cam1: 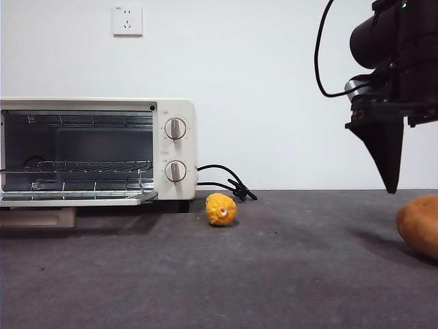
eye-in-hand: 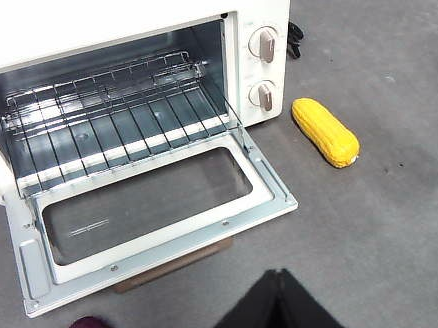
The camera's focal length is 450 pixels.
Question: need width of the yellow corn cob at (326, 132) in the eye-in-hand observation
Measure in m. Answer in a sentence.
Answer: The span of the yellow corn cob at (326, 132) in the eye-in-hand observation from edge to edge is 0.045 m.

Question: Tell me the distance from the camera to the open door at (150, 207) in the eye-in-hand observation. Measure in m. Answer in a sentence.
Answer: The camera is separated from the open door at (150, 207) in the eye-in-hand observation by 0.558 m.

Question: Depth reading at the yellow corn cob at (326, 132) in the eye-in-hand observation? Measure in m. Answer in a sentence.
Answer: The depth of the yellow corn cob at (326, 132) in the eye-in-hand observation is 0.595 m.

